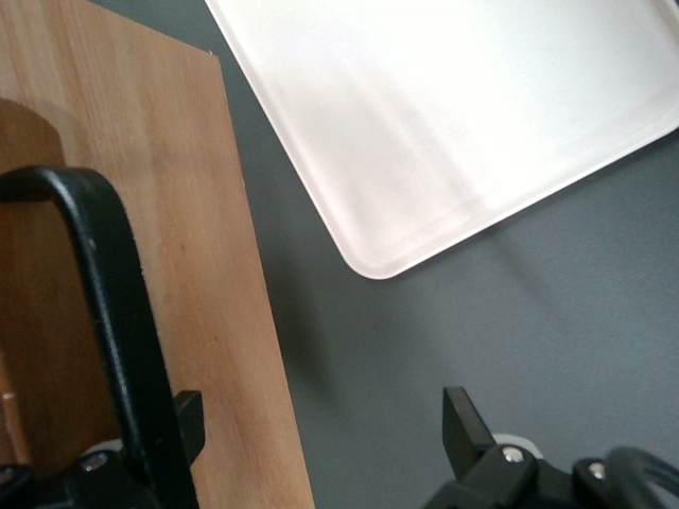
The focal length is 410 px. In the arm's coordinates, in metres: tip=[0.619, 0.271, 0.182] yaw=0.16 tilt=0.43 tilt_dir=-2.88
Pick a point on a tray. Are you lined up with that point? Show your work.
Tray: pixel (430, 117)
Spot straight below the gripper: (435, 280)
Offset right in the picture ≈ -0.006 m
Offset up in the picture ≈ 0.128 m
Picture right, in the arm's axes = (cos(yaw), sin(yaw)) = (cos(0.16), sin(0.16)) = (0.987, 0.159)
Picture up, in the arm's axes = (-sin(yaw), cos(yaw)) = (-0.159, 0.987)
Move = offset right * picture right + offset up * picture up = -0.006 * (0.987, 0.159) + 0.128 * (-0.159, 0.987) = (-0.026, 0.125) m
New position = tip + move = (0.619, 0.271) + (-0.026, 0.125) = (0.593, 0.396) m
Distance to move = sqrt((-0.026)^2 + 0.125^2) = 0.128 m
Lined up (within 0.02 m)? 0.128 >= 0.02, so no
